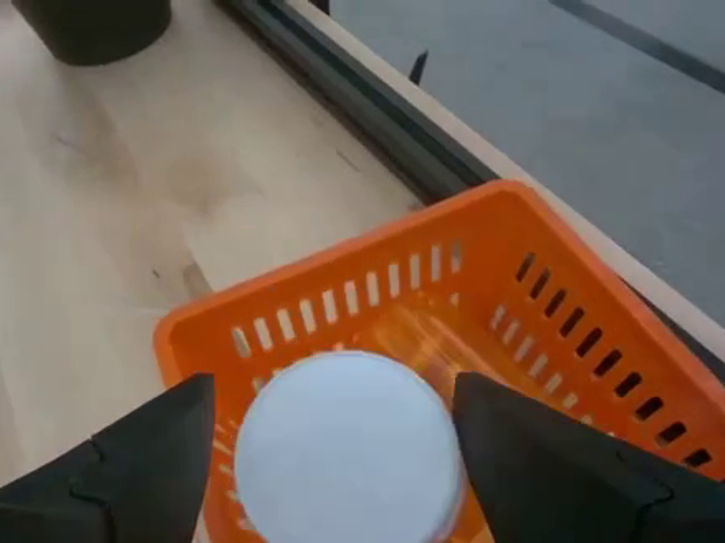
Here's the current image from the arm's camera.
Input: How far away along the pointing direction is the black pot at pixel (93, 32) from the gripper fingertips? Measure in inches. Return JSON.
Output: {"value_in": 9.4}
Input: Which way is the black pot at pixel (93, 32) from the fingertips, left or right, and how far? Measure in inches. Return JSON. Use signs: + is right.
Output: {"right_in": -4.7}
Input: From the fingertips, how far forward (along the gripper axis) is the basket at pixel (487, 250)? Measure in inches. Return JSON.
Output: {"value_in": 2.4}
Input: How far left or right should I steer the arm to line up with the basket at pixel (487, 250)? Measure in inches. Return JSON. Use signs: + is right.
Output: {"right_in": 2.0}
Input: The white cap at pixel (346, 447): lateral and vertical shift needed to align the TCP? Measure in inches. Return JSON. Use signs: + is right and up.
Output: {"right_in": 0.1, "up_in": -0.3}
